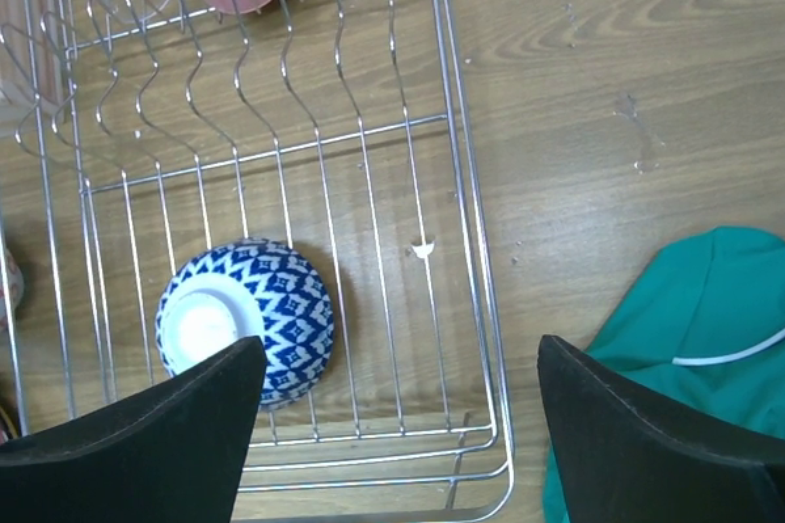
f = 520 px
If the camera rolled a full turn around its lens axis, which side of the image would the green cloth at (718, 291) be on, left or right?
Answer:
Right.
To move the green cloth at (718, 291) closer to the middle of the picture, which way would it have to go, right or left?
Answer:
Left.
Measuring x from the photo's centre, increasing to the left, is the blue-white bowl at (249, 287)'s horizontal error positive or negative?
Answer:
Positive.
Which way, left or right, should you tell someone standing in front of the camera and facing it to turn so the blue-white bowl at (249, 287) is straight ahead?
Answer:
Right.
